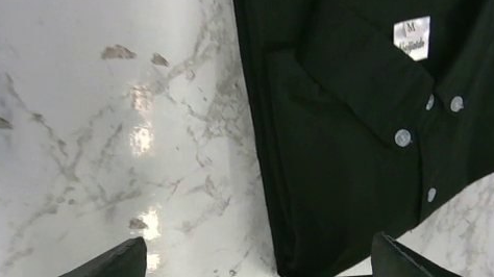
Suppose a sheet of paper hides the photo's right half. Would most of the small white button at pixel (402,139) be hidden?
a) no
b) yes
b)
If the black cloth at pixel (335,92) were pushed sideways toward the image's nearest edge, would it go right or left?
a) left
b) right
b)
